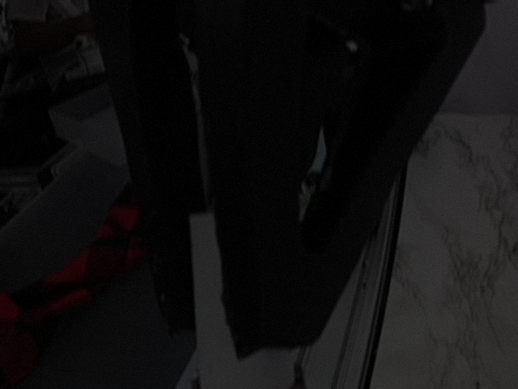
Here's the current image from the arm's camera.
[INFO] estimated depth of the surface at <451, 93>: 61.6 centimeters
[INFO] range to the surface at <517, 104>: 58.7 centimeters
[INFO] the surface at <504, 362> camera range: 27.4 centimeters
